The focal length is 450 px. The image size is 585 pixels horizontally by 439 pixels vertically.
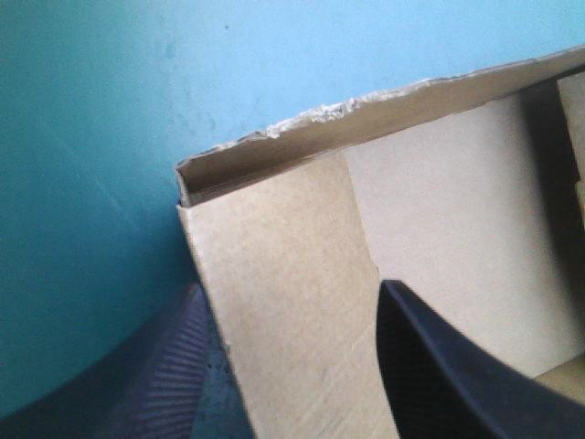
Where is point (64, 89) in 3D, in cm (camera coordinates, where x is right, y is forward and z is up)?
(-12.1, 24.7, 5.8)

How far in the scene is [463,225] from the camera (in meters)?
0.292

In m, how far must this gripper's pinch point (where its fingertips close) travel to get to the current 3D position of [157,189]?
0.157

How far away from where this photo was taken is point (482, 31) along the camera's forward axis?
0.298m

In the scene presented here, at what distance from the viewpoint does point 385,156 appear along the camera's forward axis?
0.917 ft

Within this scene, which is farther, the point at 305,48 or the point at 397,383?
the point at 305,48

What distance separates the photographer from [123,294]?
0.815 ft

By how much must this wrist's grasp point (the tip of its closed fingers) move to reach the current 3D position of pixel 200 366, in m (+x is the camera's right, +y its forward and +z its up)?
(-0.023, -0.010, -0.009)

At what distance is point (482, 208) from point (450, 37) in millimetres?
112

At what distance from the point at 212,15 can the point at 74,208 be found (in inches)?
5.26

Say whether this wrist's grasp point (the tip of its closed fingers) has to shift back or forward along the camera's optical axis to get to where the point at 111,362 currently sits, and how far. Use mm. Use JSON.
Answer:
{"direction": "back", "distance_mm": 40}

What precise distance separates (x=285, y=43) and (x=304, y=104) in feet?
0.125

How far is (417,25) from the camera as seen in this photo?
28.9 cm

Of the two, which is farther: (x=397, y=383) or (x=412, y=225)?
(x=412, y=225)

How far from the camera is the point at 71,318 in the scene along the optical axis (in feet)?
0.798

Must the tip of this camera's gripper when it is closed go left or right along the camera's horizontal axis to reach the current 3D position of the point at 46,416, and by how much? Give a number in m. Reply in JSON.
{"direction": "left", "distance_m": 0.035}

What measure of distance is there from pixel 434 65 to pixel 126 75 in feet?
0.617

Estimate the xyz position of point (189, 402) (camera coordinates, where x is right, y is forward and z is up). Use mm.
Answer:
(-22, 101, -46)

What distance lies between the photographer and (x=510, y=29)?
0.302 meters

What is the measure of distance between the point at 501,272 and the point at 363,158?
0.394 ft

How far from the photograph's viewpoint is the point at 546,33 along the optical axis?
0.308 metres

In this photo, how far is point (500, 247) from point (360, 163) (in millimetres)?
111

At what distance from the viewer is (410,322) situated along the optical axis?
0.305ft

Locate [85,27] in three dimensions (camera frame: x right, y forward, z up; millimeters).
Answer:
(-111, 249, 92)

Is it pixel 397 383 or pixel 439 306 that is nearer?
pixel 397 383
